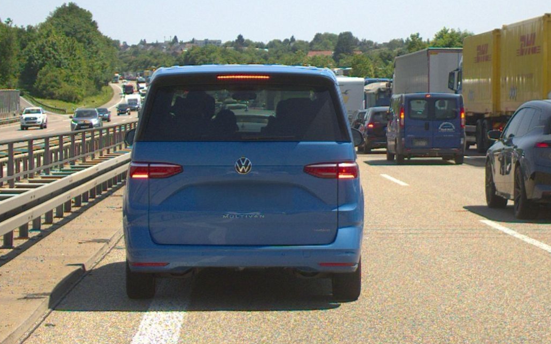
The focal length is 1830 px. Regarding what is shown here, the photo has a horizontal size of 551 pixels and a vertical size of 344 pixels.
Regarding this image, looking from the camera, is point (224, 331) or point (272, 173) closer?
point (224, 331)

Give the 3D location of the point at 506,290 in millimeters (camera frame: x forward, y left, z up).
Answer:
(15685, -1977, -1008)

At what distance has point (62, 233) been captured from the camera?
69.9ft

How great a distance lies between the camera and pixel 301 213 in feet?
45.2

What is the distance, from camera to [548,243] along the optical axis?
69.1ft

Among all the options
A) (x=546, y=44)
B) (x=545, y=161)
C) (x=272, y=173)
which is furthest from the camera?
(x=546, y=44)

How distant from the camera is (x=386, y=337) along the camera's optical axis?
12.5 meters

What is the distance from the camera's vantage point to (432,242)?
836 inches

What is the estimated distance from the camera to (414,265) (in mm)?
18144

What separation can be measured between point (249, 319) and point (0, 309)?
1.82 m

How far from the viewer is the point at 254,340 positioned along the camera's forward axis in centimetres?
1230

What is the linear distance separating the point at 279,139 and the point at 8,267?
3.94m

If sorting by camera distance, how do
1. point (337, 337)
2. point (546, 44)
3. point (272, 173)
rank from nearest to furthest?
point (337, 337)
point (272, 173)
point (546, 44)

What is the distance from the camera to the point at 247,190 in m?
13.8

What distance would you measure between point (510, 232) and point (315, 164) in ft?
31.5

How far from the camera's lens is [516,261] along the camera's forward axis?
61.2ft

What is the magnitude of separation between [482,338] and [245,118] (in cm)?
296

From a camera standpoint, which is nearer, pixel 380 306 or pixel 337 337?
pixel 337 337

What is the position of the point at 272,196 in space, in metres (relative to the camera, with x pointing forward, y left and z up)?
(13.79, 0.03, -0.18)

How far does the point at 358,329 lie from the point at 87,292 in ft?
11.3

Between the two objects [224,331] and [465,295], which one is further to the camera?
[465,295]

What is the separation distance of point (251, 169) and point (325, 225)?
0.70m

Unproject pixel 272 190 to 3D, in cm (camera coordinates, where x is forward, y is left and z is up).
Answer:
(1380, 3, -14)
